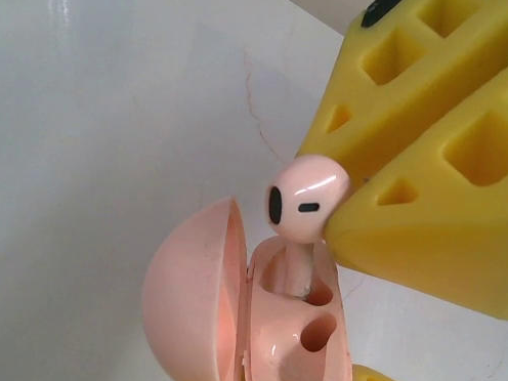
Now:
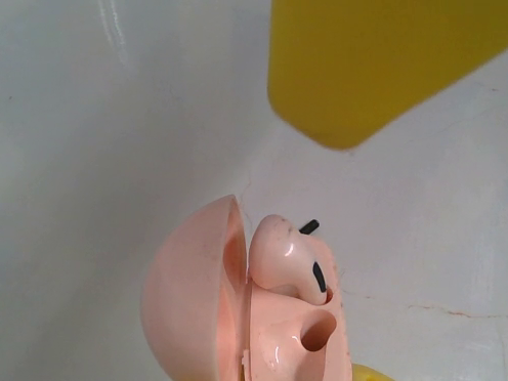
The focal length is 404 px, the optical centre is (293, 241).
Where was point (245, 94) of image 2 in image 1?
[210, 116]
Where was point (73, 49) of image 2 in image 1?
[22, 11]
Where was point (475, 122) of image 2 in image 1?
hidden
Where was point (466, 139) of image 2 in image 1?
hidden
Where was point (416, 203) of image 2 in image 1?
hidden
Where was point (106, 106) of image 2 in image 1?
[51, 85]
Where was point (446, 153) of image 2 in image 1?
hidden
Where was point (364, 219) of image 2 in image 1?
hidden
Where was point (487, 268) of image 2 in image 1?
[418, 344]
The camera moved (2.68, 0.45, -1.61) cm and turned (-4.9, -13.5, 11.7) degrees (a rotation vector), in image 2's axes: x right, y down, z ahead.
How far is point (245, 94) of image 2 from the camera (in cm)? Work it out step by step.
In image 1: (210, 116)
Lens distortion: small
Without the rotation = (210, 116) rotated by (4.9, 13.5, -11.7) degrees = (278, 91)
Shift in x = 278 - 245 = 33 px
Pixels from centre = 278 - 293 = -15 px
Depth = (focal length · move right - pixels from centre · move ahead) / shift = (404 · 2.68 - (-15) · (-1.61)) / 33 = (1082.72 - 24.15) / 33 = 1058.57 / 33 = 32.1 cm
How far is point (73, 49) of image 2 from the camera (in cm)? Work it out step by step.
In image 1: (22, 11)
Lens distortion: small
Without the rotation = (22, 11) rotated by (4.9, 13.5, -11.7) degrees = (96, 44)
Shift in x = 96 - 73 = 23 px
Pixels from centre = 96 - 293 = -197 px
Depth = (focal length · move right - pixels from centre · move ahead) / shift = (404 · 2.68 - (-197) · (-1.61)) / 23 = (1082.72 - 317.17) / 23 = 765.55 / 23 = 33.3 cm
